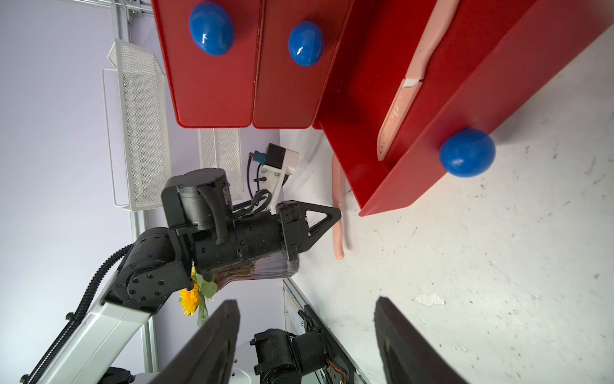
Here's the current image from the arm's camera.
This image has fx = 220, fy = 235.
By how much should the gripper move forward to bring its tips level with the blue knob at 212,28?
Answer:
11.5 centimetres
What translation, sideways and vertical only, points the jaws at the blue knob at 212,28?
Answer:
6.4 centimetres left, then 11.3 centimetres up
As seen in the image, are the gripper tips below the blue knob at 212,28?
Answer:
yes
